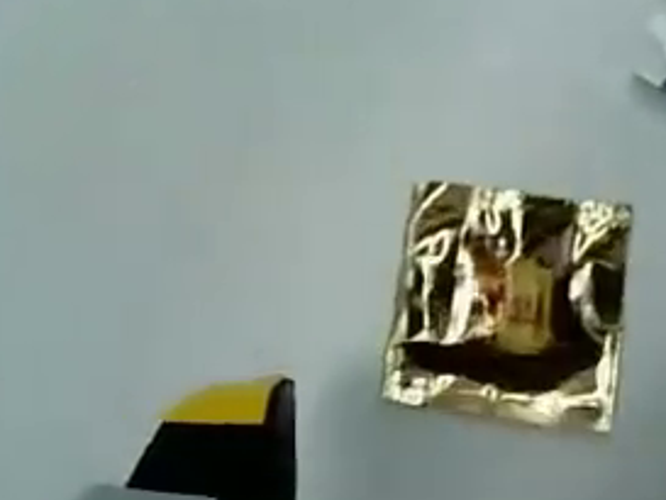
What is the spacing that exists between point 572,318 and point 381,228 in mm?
60

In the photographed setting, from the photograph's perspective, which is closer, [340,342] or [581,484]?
[581,484]

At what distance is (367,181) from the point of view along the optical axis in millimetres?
157

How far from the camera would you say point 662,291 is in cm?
12.0

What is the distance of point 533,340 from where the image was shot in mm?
131

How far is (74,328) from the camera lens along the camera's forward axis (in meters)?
0.193

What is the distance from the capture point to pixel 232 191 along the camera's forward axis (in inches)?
6.86

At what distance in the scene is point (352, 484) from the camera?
5.63 inches

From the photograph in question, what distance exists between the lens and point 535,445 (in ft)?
0.414

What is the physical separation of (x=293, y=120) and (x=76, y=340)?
4.94 inches

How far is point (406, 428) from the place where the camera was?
140 mm

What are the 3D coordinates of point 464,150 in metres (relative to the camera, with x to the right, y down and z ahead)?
(0.039, -0.030, 0.147)

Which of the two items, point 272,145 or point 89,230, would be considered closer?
point 272,145

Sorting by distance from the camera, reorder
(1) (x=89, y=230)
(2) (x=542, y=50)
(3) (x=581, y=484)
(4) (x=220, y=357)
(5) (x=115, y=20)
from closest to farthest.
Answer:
1. (3) (x=581, y=484)
2. (2) (x=542, y=50)
3. (4) (x=220, y=357)
4. (1) (x=89, y=230)
5. (5) (x=115, y=20)

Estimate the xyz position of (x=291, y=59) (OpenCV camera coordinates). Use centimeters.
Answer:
(-1.7, -6.6, 17.7)

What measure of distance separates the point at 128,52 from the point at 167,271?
10.5cm

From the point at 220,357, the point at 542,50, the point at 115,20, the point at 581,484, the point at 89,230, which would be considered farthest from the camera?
the point at 115,20

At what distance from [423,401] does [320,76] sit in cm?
10.9

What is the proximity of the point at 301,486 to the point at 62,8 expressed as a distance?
0.269 m

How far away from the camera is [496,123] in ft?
0.476

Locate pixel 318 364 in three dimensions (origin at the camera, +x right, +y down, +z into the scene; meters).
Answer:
(-0.005, 0.034, 0.152)

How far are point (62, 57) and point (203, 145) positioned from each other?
0.414ft

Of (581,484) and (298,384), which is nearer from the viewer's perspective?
(581,484)
